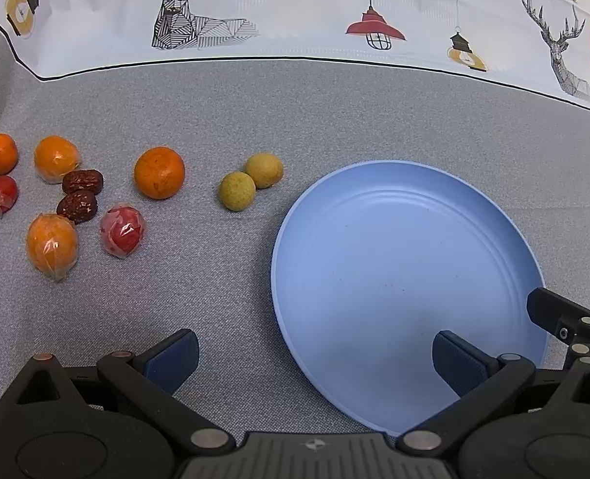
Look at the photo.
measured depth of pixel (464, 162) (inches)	12.5
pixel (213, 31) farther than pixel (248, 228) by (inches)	4.8
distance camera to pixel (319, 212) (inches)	9.8
